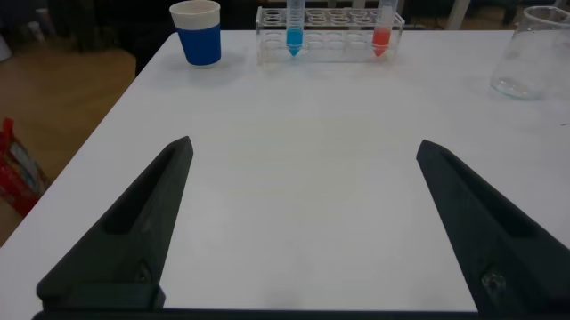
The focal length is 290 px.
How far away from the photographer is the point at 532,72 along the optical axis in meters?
0.386

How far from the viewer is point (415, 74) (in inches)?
18.55

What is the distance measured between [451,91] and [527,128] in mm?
110

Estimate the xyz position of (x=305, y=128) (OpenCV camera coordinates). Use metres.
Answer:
(0.032, -0.039, 0.367)

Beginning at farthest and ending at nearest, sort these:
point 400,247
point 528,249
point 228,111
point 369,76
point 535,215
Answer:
point 369,76, point 228,111, point 535,215, point 400,247, point 528,249

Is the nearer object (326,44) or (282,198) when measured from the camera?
(282,198)

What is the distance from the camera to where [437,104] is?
40.7cm

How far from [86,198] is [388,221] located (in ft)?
0.968

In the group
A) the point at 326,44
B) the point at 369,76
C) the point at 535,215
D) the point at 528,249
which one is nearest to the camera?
the point at 528,249

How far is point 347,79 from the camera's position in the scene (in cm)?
46.0

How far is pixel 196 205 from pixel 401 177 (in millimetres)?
213

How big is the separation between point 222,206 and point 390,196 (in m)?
0.167

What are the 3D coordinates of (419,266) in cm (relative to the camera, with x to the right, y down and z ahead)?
(11.4, 8.8, 23.4)

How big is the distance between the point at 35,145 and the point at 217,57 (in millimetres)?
1540

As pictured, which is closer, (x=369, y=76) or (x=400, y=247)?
(x=400, y=247)

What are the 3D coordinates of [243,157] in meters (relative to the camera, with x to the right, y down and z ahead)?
(-0.041, -0.002, 0.328)

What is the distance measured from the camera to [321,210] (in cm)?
27.5

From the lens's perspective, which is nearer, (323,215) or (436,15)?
(323,215)

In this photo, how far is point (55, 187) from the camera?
0.974 feet

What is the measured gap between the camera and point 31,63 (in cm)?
218.9

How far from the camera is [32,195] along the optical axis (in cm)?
107.1

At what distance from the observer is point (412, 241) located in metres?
0.250

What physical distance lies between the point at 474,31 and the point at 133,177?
70.6 cm
